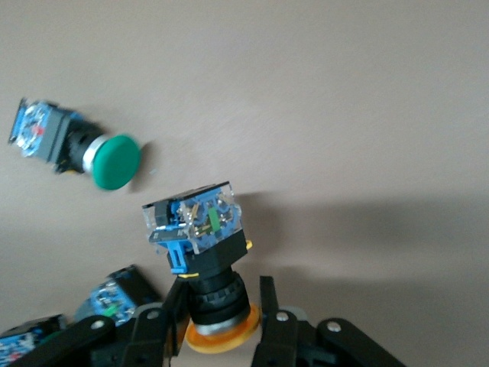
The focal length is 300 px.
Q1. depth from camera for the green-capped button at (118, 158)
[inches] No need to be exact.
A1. 7 in, roughly.

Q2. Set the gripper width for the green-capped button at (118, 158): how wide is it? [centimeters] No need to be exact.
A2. Around 4 cm across.

